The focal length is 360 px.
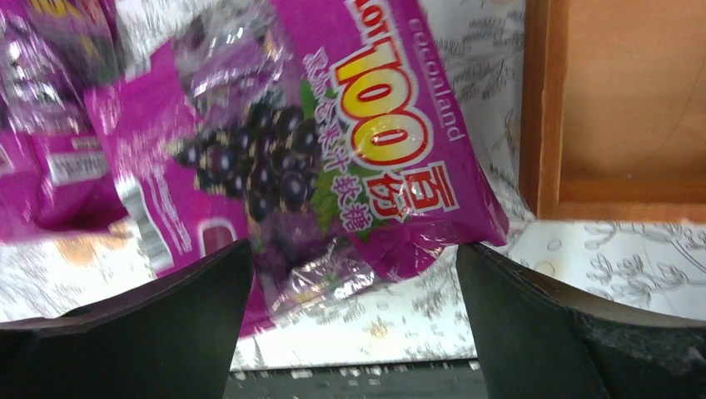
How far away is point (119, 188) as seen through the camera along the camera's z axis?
16.7 centimetres

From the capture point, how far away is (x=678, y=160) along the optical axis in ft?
0.482

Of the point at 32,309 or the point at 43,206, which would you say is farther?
the point at 32,309

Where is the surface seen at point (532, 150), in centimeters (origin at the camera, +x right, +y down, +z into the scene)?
(6.7, -2.0, 13.5)

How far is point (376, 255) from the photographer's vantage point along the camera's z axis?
0.128m

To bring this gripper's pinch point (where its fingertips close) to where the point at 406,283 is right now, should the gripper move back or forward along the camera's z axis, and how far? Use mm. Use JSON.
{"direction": "forward", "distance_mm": 47}

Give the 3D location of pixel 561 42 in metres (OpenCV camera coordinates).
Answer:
(0.064, -0.050, 0.111)

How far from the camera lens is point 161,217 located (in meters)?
0.167

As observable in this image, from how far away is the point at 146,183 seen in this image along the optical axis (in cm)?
16.4

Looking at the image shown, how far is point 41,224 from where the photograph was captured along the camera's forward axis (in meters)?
0.177

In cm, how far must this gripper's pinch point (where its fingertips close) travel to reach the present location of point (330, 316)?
8.4

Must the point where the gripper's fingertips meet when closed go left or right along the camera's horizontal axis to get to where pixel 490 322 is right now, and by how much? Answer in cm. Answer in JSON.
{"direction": "right", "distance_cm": 4.3}

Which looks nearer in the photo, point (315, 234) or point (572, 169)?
point (315, 234)

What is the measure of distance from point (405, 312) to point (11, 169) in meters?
0.214

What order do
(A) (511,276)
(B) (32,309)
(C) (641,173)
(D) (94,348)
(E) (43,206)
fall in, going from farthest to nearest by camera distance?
(B) (32,309)
(E) (43,206)
(C) (641,173)
(A) (511,276)
(D) (94,348)

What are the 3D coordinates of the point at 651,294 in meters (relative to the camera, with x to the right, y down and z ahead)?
(0.136, 0.042, 0.164)

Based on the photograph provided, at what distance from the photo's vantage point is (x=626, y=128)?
15.0cm

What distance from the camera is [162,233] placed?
0.168m

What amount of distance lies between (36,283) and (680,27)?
435 mm

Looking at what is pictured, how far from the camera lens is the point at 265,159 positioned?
0.145 metres

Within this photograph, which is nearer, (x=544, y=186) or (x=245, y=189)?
(x=544, y=186)

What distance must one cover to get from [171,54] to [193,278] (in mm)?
103

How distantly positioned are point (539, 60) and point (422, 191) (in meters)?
0.060

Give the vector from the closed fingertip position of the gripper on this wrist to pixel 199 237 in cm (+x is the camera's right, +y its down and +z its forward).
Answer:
(-7.1, -0.3, 1.5)

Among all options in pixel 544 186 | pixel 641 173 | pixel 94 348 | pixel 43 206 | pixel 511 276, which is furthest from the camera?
pixel 43 206

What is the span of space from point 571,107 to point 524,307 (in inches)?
4.17

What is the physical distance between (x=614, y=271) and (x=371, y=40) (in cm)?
15.1
